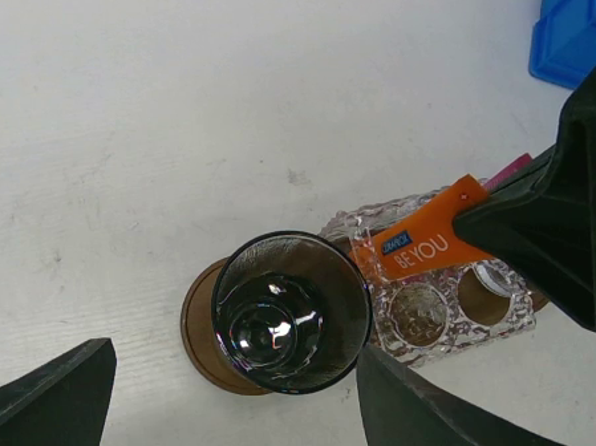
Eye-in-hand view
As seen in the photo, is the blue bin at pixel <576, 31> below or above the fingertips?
above

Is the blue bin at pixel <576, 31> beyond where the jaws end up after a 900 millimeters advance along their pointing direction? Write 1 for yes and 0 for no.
0

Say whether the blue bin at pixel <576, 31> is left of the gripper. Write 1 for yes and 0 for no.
0

